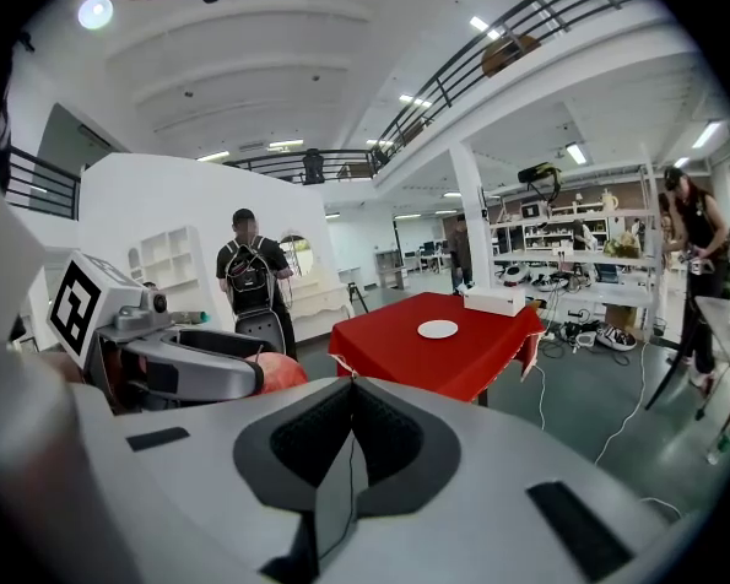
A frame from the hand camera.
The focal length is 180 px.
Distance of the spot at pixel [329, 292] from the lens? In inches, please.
83.5 in
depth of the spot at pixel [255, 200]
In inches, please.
77.9 in
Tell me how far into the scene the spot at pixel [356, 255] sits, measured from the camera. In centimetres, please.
536.1 cm
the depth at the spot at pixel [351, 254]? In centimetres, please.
531.2 cm
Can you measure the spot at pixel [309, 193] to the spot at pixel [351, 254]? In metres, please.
3.031 m
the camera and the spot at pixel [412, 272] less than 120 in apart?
no
